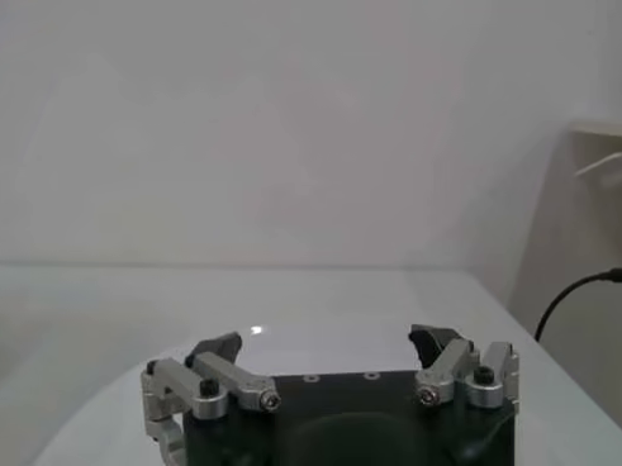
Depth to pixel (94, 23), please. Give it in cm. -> 49.9 centimeters
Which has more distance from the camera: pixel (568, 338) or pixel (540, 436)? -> pixel (568, 338)
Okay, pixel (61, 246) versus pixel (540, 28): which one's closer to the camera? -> pixel (540, 28)
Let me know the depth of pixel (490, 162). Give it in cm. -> 55.3 centimeters
